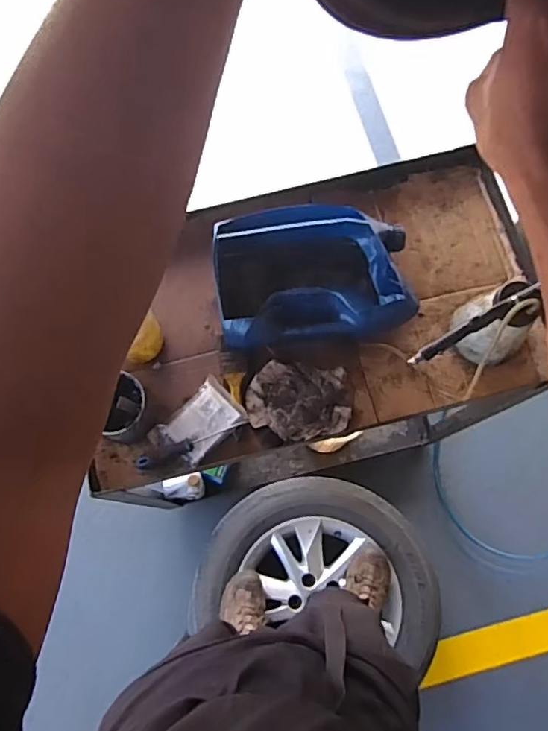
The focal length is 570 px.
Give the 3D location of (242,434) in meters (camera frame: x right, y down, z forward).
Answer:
(-0.054, 0.118, 0.945)

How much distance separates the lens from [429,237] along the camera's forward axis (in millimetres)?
1059

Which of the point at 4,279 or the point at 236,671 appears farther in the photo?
the point at 236,671

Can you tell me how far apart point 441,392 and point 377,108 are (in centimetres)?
145.9

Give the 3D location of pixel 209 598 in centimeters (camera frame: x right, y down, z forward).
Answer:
(-16.7, 60.5, 142.4)

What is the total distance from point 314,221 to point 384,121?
1.311m

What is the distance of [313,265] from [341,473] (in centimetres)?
63.1

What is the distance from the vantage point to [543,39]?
0.364 meters

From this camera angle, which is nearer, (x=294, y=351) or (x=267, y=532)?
(x=294, y=351)

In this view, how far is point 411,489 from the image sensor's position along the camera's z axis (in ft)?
5.534

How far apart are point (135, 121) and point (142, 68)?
0.016m

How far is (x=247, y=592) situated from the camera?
141.2 cm

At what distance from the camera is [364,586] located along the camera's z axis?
1.415 meters

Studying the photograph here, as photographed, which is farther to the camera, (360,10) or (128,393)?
(128,393)

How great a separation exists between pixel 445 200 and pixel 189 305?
0.504m

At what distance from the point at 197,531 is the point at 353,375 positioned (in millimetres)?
905

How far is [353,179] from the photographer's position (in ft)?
3.566

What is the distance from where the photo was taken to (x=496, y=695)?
1514 millimetres

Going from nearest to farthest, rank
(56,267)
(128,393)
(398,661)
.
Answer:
(56,267) → (398,661) → (128,393)

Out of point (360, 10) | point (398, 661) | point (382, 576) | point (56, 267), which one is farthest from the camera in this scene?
point (382, 576)

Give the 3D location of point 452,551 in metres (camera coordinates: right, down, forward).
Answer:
(0.512, 0.540, 1.636)

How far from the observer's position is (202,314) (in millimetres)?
1014

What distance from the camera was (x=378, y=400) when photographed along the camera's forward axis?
971 millimetres
